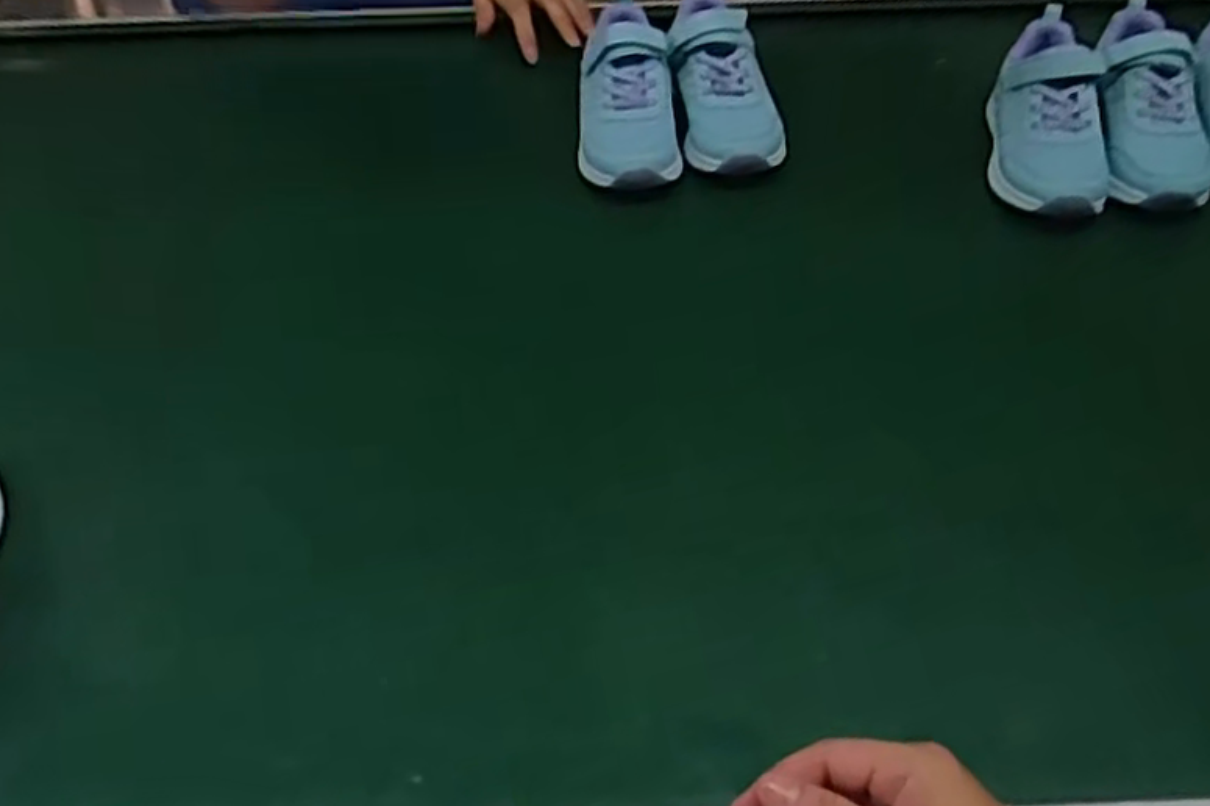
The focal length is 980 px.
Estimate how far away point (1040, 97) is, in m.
0.713
